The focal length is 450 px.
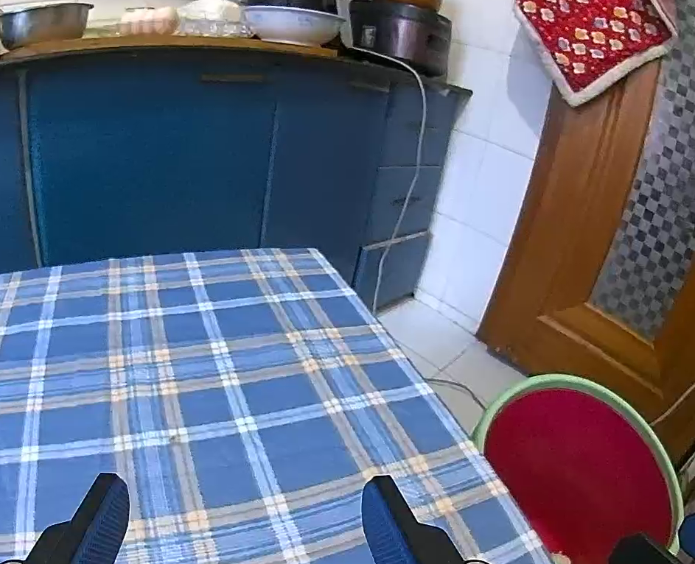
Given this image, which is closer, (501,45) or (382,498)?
(382,498)

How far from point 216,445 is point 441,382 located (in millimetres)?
1111

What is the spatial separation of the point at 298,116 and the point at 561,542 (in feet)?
2.864

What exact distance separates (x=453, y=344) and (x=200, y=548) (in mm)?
1366

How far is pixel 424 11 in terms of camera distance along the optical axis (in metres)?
1.106

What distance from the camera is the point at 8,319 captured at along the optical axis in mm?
338

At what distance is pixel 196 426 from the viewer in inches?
11.15

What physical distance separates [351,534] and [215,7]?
1.064 meters

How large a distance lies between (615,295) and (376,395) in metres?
1.153

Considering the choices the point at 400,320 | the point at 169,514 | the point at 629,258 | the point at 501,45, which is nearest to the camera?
the point at 169,514

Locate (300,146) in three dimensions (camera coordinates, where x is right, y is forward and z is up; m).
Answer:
(-0.089, 0.932, 0.289)

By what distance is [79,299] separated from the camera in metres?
0.387

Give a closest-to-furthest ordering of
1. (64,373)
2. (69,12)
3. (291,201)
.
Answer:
(64,373) → (69,12) → (291,201)

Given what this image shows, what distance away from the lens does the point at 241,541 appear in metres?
0.216

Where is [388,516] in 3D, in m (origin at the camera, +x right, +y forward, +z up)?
(0.011, 0.095, -0.053)

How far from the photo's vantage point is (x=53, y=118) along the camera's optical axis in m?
0.517

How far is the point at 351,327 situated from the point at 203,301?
0.144m

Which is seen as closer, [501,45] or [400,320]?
[501,45]

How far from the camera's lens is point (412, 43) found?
45.14 inches

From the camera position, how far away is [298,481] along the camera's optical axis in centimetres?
26.3

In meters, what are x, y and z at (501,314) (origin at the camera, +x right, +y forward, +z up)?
(0.506, 1.430, -0.089)

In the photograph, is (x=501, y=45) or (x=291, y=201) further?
(x=501, y=45)

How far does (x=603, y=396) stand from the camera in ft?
1.445
